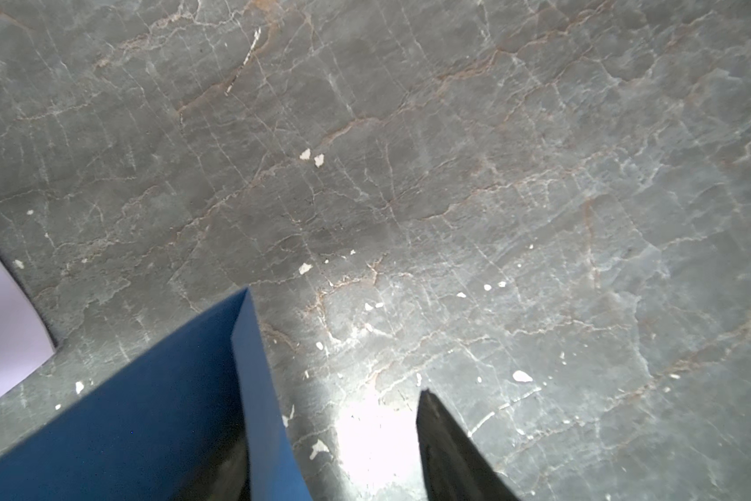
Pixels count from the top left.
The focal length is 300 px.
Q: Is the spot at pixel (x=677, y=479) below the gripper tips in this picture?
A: Yes.
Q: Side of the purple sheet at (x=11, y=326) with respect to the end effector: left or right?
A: Left.
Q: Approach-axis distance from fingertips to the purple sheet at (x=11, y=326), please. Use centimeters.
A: 5.6 cm.
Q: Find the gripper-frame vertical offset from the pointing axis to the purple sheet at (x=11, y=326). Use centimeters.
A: Down 2.2 cm.
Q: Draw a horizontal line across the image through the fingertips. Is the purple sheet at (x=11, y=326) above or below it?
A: Above.
